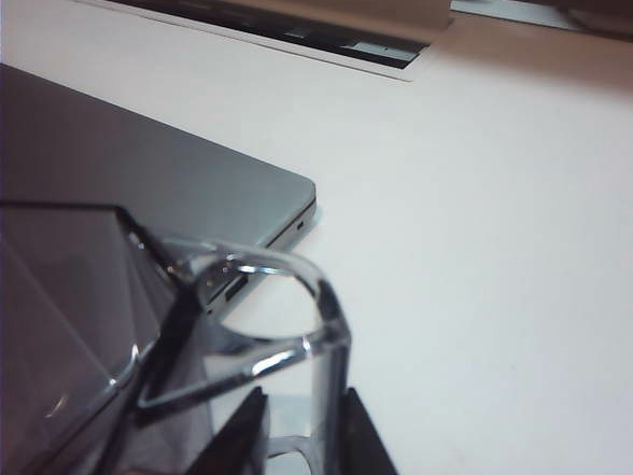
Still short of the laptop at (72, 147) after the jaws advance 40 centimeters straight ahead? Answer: no
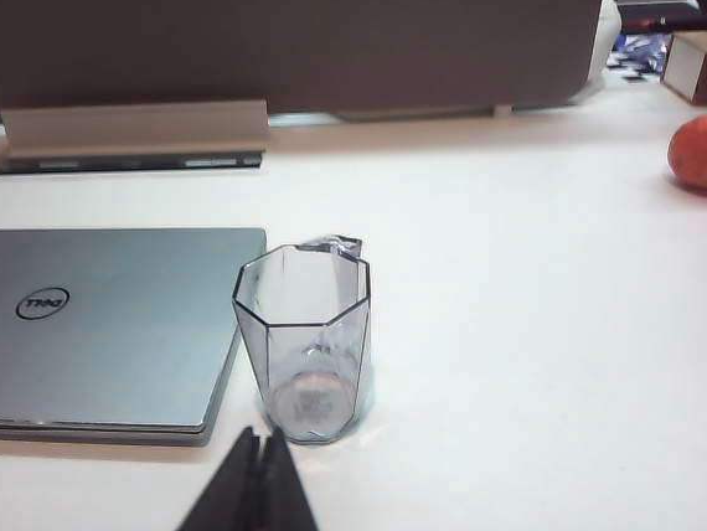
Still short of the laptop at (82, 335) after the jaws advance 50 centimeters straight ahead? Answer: no
